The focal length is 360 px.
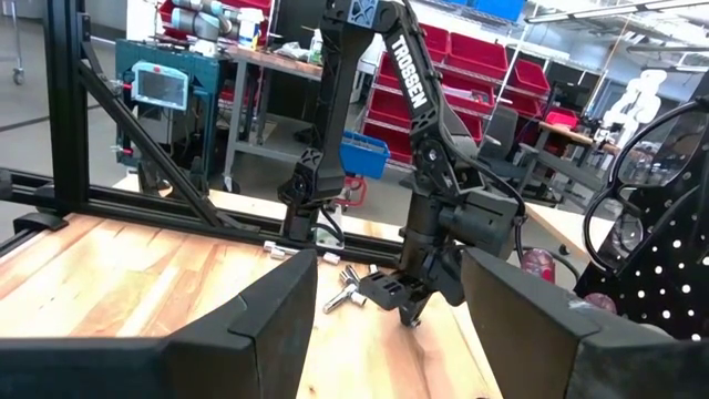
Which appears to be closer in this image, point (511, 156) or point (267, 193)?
point (267, 193)

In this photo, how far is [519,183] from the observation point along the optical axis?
12.660 ft

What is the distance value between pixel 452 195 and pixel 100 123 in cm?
354.8

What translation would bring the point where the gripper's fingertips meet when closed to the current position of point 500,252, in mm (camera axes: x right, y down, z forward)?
(144, 36, 274)

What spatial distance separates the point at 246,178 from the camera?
8.949 feet

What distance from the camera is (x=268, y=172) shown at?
2.95 metres

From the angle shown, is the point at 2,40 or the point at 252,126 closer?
the point at 252,126

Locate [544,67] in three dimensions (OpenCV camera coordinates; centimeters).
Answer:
(204.1, -145.1, 385.2)

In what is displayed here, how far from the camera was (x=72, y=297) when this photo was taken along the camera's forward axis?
41.5 centimetres

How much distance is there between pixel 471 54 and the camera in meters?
3.40

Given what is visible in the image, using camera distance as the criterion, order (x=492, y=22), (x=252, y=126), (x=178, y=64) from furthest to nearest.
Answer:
(x=492, y=22)
(x=252, y=126)
(x=178, y=64)

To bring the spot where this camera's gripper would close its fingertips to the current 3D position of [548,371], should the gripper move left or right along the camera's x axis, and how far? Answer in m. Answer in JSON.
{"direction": "right", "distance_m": 0.025}

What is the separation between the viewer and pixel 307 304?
0.295ft

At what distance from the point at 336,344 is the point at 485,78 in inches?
137.34

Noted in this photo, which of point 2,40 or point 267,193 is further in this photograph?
point 2,40

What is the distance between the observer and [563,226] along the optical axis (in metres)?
1.27

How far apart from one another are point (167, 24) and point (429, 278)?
98.69 inches

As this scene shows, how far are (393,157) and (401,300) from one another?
3.38 metres

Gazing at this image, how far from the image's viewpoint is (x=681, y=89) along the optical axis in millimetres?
3712

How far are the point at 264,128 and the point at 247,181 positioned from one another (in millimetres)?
512

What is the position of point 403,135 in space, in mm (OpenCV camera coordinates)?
(489, -670, 3691)

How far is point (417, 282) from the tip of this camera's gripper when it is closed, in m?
0.38

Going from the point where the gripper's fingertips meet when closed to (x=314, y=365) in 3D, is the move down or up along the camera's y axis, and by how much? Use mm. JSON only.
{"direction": "down", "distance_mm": 172}

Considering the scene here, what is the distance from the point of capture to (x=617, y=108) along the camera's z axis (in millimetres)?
2861

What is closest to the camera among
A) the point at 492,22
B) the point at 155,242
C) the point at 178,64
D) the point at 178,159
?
the point at 155,242

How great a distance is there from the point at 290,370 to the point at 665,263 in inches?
13.45

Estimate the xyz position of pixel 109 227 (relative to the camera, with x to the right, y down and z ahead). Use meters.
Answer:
(-0.385, 0.042, 0.552)
